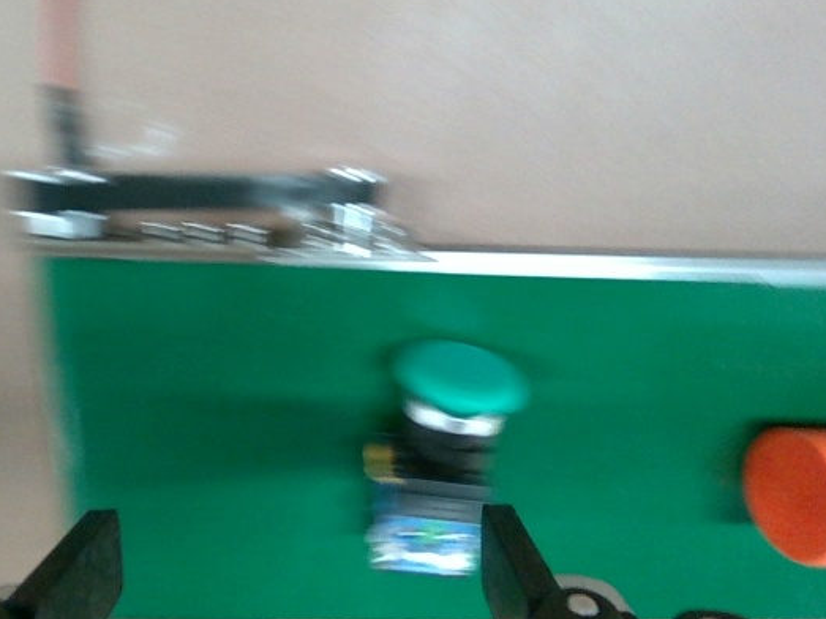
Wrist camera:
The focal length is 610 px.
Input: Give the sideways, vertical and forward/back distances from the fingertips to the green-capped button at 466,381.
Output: 52 mm to the right, then 27 mm up, then 46 mm forward
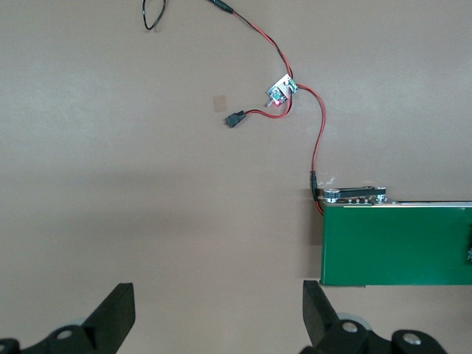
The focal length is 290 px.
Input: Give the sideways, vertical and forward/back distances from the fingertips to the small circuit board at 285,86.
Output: 97 mm to the right, then 201 mm up, then 378 mm forward
